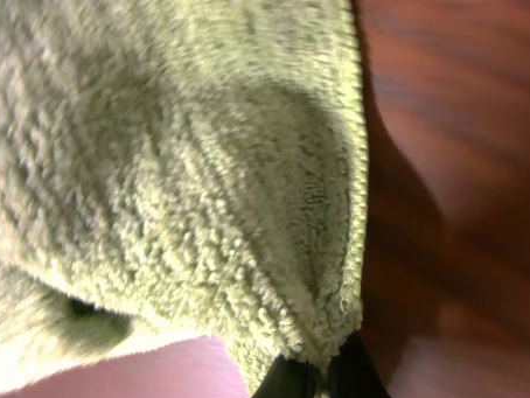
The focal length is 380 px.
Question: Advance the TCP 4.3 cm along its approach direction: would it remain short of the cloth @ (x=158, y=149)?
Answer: no

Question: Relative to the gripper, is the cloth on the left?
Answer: yes

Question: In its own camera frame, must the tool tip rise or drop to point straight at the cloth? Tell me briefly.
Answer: Move the hand up.

